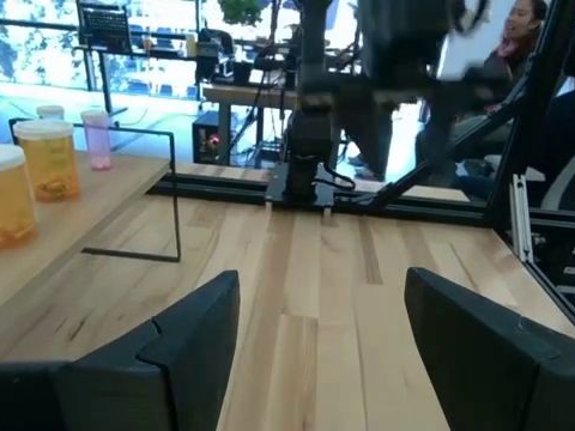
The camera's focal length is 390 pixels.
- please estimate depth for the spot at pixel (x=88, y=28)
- approx. 353.6 cm
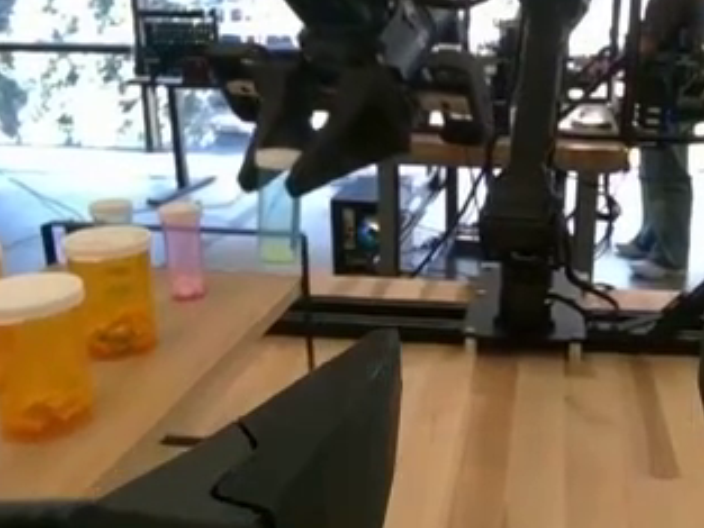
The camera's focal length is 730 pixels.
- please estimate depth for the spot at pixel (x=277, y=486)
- approx. 6.5 cm
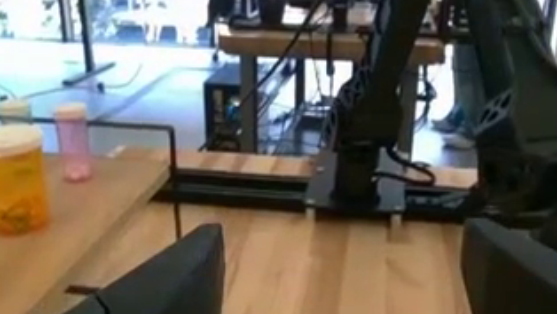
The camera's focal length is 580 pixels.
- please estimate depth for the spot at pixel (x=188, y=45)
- approx. 436.6 cm
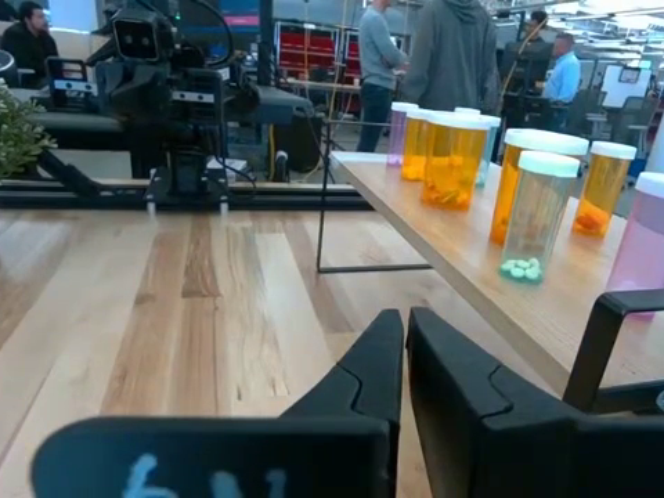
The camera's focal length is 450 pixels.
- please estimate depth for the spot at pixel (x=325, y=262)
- approx. 58.2 cm
